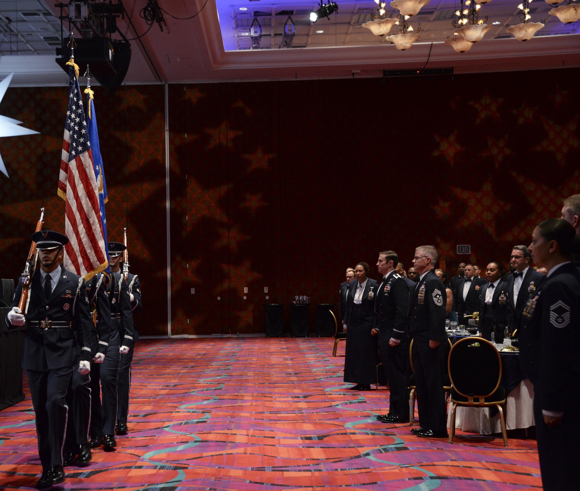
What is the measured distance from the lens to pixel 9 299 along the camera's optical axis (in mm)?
9117

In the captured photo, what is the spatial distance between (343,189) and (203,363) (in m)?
6.79

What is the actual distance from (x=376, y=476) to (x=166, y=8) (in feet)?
32.6

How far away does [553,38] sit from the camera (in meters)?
13.3

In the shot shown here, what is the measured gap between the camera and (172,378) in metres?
8.34

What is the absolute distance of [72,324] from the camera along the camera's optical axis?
407cm

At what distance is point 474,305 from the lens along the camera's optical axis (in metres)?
11.7

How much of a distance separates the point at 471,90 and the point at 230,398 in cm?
1155

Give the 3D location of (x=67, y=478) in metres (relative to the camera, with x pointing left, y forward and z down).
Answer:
(1.64, 3.92, 1.72)

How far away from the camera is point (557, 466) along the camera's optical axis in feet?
8.06

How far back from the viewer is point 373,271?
14.8 metres

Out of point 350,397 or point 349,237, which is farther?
point 349,237

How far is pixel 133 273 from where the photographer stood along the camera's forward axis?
47.1 feet

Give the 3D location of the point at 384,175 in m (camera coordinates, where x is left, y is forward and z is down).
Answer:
(-2.60, 14.65, -1.93)

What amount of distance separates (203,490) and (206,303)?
10.8 metres

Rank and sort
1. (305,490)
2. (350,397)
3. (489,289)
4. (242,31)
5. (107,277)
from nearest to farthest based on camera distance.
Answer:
(305,490), (107,277), (350,397), (489,289), (242,31)

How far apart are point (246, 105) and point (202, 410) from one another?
10.3m

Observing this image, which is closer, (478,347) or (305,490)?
(305,490)

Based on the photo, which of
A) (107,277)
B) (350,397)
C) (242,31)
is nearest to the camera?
(107,277)

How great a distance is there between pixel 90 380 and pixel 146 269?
9.99m

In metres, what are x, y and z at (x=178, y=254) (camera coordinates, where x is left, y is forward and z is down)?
(3.00, 14.35, 0.23)

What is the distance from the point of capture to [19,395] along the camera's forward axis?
22.4 ft

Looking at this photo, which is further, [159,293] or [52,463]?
[159,293]
